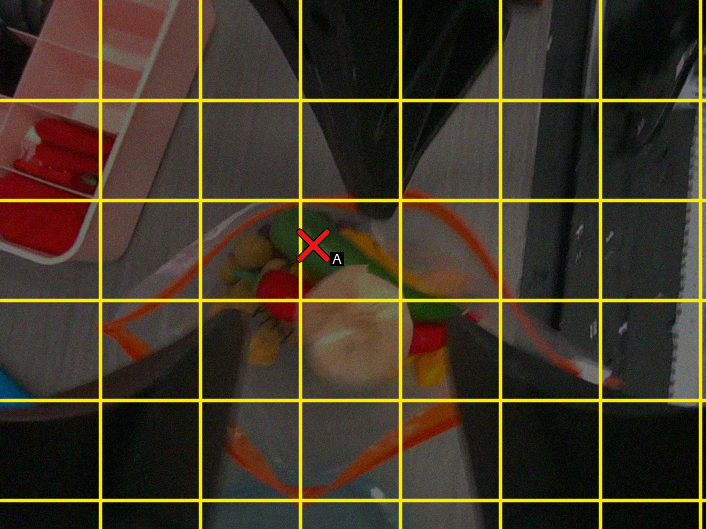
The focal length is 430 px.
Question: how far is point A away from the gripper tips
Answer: About 6.7 cm.

